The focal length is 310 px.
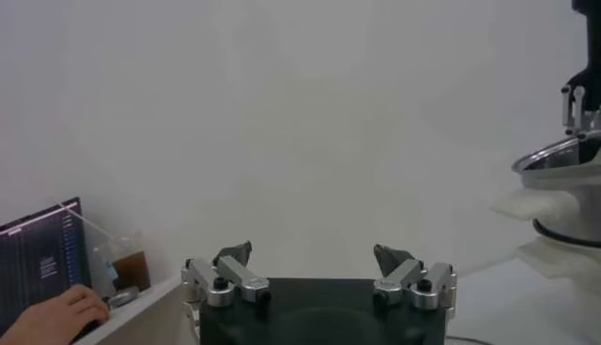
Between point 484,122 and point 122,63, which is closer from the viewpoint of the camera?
point 484,122

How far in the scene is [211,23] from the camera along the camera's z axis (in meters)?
0.663

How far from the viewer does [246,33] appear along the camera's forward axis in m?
0.656

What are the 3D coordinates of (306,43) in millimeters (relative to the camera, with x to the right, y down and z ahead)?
(9, -272, 643)

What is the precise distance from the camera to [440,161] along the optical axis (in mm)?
628

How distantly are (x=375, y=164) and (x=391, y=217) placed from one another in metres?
0.115

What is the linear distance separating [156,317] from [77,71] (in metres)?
0.600

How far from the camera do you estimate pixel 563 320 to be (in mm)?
407

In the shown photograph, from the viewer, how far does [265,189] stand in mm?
673

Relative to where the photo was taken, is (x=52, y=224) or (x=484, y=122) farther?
(x=52, y=224)

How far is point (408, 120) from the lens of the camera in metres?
0.629

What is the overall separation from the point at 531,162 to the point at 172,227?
0.681 metres

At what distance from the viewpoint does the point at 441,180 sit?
24.78 inches

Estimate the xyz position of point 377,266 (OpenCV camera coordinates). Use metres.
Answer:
(0.162, 0.198, 0.657)

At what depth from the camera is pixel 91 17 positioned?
0.691 meters

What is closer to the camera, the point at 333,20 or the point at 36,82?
the point at 333,20

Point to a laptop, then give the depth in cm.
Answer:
(42, 258), 69.6 cm

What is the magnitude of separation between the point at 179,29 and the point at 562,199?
72.5 cm
